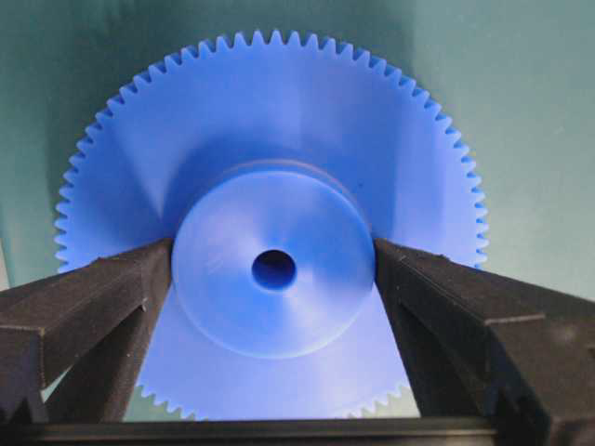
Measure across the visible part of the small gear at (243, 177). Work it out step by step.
True size ≈ 12.6 cm
Edges: (164, 59), (387, 392)
Apparent size = √((387 - 164)² + (392 - 59)²) = 401 px
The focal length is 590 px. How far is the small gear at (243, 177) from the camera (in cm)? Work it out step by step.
Distance = focal length · true size / apparent size = 590 · 12.6 / 401 = 18.5 cm
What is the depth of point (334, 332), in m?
0.185
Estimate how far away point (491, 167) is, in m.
0.188
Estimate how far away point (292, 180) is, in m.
0.164
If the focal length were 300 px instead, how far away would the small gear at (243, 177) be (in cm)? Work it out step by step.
Distance = focal length · true size / apparent size = 300 · 12.6 / 401 = 9.4 cm
